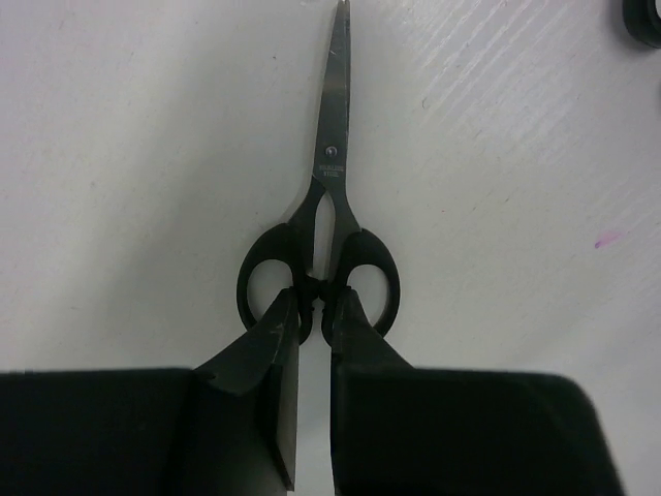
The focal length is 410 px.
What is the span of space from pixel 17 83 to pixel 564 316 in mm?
200

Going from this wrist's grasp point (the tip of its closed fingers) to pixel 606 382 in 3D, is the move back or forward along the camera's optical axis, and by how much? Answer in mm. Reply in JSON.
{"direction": "forward", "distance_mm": 23}

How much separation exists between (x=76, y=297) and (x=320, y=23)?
12.9 centimetres

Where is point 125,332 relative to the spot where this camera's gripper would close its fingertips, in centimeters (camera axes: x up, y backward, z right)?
(-1.5, -0.9, -7.6)

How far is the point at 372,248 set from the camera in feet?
0.453

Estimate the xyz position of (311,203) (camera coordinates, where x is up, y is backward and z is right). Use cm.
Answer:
(1.6, -13.3, -0.7)

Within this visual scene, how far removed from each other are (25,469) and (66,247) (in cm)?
13.3

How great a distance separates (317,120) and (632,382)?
0.172 m

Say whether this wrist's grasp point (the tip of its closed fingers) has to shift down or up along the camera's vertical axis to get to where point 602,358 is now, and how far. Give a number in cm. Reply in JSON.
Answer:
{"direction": "down", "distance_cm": 2.7}

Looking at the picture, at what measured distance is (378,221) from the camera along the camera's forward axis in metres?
0.136

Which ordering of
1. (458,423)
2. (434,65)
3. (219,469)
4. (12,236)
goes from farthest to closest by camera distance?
(12,236)
(434,65)
(219,469)
(458,423)

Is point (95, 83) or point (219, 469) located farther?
point (95, 83)

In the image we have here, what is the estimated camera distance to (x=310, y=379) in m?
0.170

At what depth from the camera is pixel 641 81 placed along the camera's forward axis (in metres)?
0.116

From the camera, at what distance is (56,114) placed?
0.120 metres

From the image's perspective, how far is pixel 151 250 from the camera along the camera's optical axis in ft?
0.463

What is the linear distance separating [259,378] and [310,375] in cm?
10.3

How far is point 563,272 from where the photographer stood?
14.6 cm

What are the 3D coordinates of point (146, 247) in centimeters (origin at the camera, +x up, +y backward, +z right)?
(0.2, -14.1, -6.6)

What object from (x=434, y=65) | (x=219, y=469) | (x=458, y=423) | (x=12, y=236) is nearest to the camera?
(x=458, y=423)

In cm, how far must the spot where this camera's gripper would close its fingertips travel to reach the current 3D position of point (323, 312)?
0.6

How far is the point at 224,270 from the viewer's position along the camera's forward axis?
0.476ft

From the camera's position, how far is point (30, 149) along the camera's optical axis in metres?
0.124

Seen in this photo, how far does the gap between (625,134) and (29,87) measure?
0.588ft

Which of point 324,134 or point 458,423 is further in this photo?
point 324,134

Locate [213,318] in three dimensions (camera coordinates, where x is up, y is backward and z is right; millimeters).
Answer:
(-25, -155, -46)

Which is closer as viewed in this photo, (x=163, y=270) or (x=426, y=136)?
(x=426, y=136)
